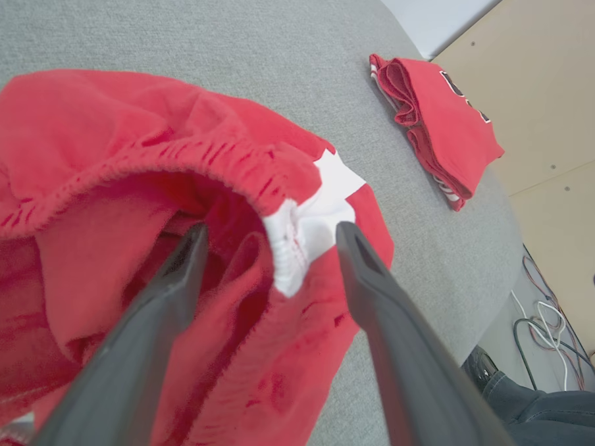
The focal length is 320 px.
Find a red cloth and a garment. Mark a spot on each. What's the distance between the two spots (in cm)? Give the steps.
Red cloth: at (451, 129), depth: about 34.6 cm
Garment: at (562, 418), depth: about 60.8 cm
Gap across the image: about 63.6 cm
Depth gap = 60.8 - 34.6 = 26.2 cm
Straight-line distance = sqrt(gap across the image^2 + depth gap^2) = sqrt(63.6^2 + 26.2^2) = 68.8 cm
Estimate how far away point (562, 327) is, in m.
1.246
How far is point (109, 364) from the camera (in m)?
0.064
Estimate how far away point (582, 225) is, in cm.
107.2
